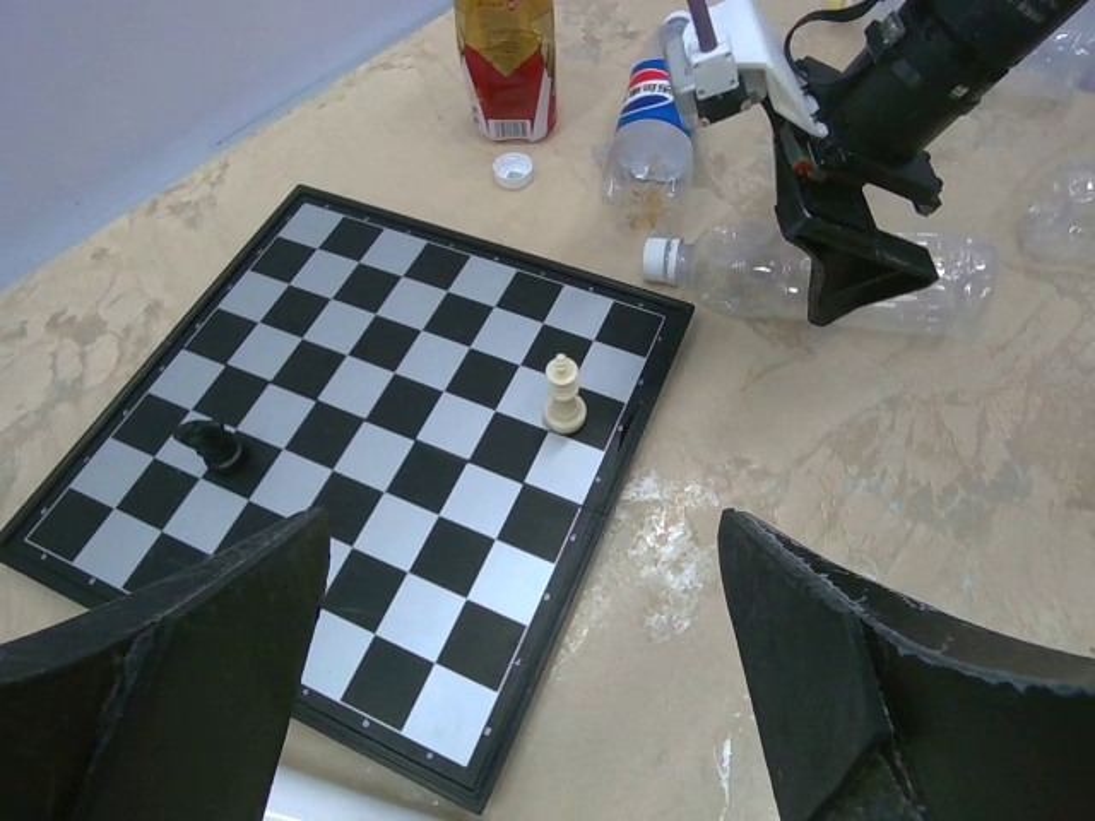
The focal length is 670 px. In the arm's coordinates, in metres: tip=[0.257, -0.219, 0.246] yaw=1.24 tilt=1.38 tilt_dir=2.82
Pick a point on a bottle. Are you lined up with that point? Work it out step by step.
Bottle: at (503, 35)
Going straight down, the gripper lands at: (566, 691)
Offset right in the image ~ -0.035 m
Offset up in the image ~ 0.420 m
Image right, in the arm's axes = (cos(yaw), sin(yaw)) = (cos(1.24), sin(1.24)) = (0.325, 0.946)
Image up, in the arm's axes = (-sin(yaw), cos(yaw)) = (-0.946, 0.325)
Move = offset right * image right + offset up * image up = -0.035 * (0.325, 0.946) + 0.420 * (-0.946, 0.325) = (-0.409, 0.103) m
New position = tip + move = (0.257, -0.219) + (-0.409, 0.103) = (-0.152, -0.116) m
Distance to move = sqrt((-0.409)**2 + 0.103**2) = 0.422 m
Lined up (within 0.02 m)? 0.422 >= 0.02, so no
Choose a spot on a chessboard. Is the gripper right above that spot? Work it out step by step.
Chessboard: at (370, 346)
Going straight down, the gripper lands at: (566, 691)
Offset right in the image ~ -0.124 m
Offset up in the image ~ 0.206 m
Image right, in the arm's axes = (cos(yaw), sin(yaw)) = (cos(1.24), sin(1.24)) = (0.325, 0.946)
Image up, in the arm's axes = (-sin(yaw), cos(yaw)) = (-0.946, 0.325)
Move = offset right * image right + offset up * image up = -0.124 * (0.325, 0.946) + 0.206 * (-0.946, 0.325) = (-0.235, -0.050) m
New position = tip + move = (0.257, -0.219) + (-0.235, -0.050) = (0.022, -0.269) m
Distance to move = sqrt((-0.235)**2 + (-0.050)**2) = 0.240 m
Lined up (within 0.02 m)? 0.240 >= 0.02, so no
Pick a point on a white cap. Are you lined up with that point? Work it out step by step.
White cap: at (659, 252)
Going straight down, the gripper lands at: (566, 691)
Offset right in the image ~ 0.068 m
Offset up in the image ~ 0.273 m
Image right, in the arm's axes = (cos(yaw), sin(yaw)) = (cos(1.24), sin(1.24)) = (0.325, 0.946)
Image up, in the arm's axes = (-sin(yaw), cos(yaw)) = (-0.946, 0.325)
Move = offset right * image right + offset up * image up = 0.068 * (0.325, 0.946) + 0.273 * (-0.946, 0.325) = (-0.236, 0.153) m
New position = tip + move = (0.257, -0.219) + (-0.236, 0.153) = (0.021, -0.066) m
Distance to move = sqrt((-0.236)**2 + 0.153**2) = 0.281 m
Lined up (within 0.02 m)? 0.281 >= 0.02, so no
